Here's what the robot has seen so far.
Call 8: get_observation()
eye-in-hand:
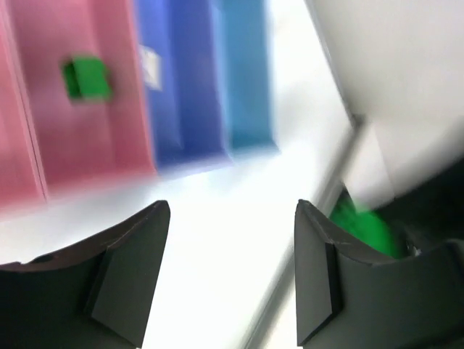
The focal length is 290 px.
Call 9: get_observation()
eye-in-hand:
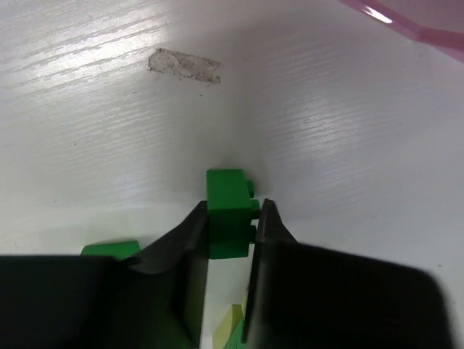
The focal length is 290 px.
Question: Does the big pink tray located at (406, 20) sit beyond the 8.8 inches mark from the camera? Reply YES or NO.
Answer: NO

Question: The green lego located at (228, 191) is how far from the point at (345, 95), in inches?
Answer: 2.8 inches

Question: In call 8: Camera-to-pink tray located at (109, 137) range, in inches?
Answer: 10.2 inches

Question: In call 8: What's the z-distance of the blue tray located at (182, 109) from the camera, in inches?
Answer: 11.6 inches

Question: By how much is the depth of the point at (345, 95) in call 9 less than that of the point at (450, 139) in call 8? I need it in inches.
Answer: 18.8 inches

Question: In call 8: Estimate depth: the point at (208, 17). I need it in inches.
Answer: 9.7 inches

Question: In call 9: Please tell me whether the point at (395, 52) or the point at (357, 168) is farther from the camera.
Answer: the point at (357, 168)

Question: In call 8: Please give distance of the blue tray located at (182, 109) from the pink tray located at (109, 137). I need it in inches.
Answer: 3.1 inches

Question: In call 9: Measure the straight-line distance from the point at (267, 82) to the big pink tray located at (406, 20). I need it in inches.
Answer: 2.4 inches

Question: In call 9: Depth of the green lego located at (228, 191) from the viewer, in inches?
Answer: 5.2 inches

